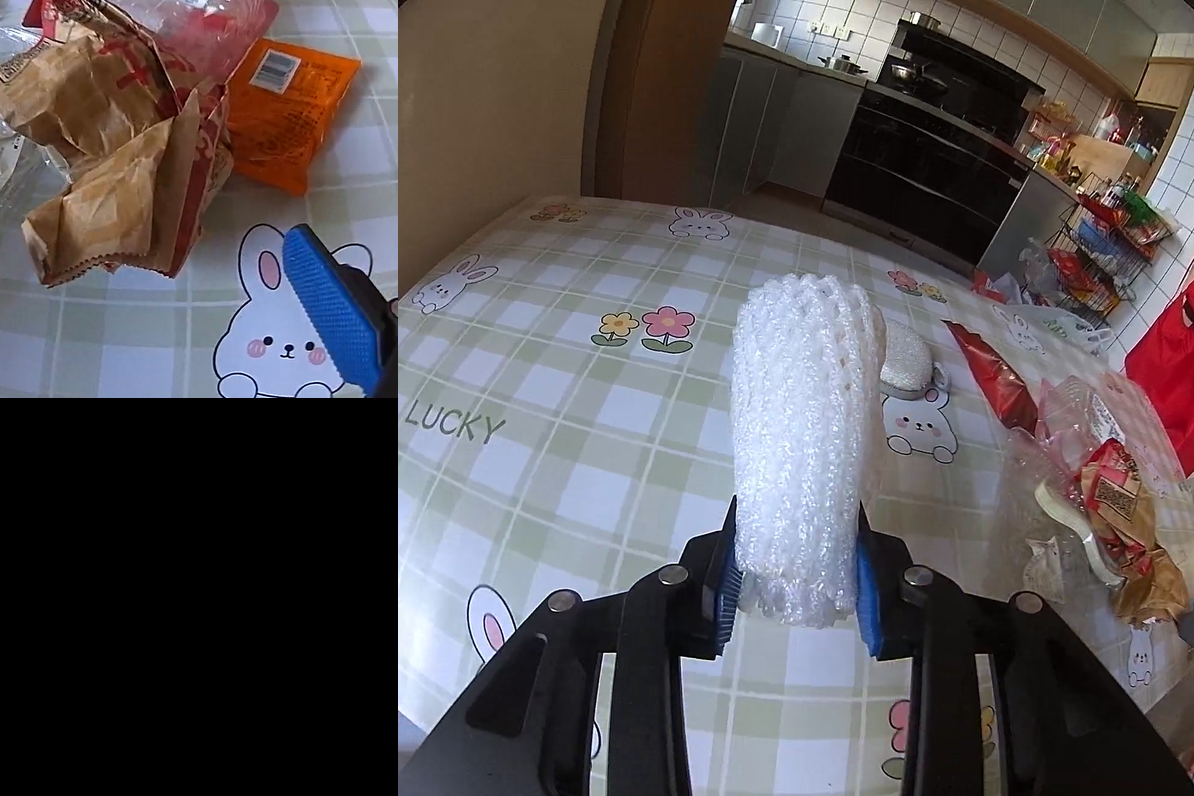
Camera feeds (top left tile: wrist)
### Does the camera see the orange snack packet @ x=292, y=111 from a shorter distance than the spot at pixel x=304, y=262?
no

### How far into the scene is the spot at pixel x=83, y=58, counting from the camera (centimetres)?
It's roughly 15.0 centimetres from the lens.

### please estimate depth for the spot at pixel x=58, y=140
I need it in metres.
That's 0.159 metres.

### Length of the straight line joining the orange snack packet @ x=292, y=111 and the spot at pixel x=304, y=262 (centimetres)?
Roughly 13.9 centimetres in a straight line.

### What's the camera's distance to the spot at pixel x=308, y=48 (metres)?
The spot at pixel x=308, y=48 sits about 0.249 metres away.

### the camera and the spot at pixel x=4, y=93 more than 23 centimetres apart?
no

